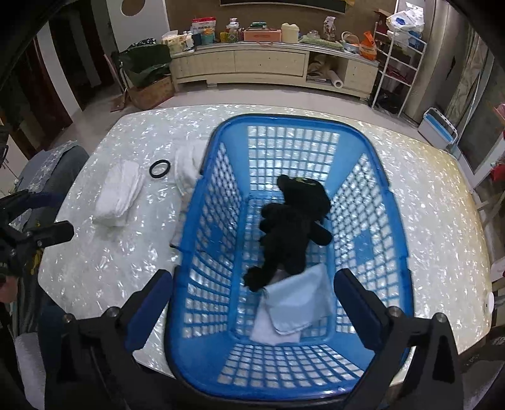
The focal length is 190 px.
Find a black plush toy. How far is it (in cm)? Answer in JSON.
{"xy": [294, 230], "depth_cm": 21.9}
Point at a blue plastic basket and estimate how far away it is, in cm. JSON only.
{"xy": [391, 221], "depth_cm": 14.3}
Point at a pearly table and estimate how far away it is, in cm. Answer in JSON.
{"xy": [126, 252], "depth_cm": 26.5}
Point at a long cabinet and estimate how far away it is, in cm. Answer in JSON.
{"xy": [268, 63], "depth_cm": 116.0}
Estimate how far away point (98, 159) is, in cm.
38.7
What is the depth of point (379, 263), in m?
0.155
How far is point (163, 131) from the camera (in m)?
0.414
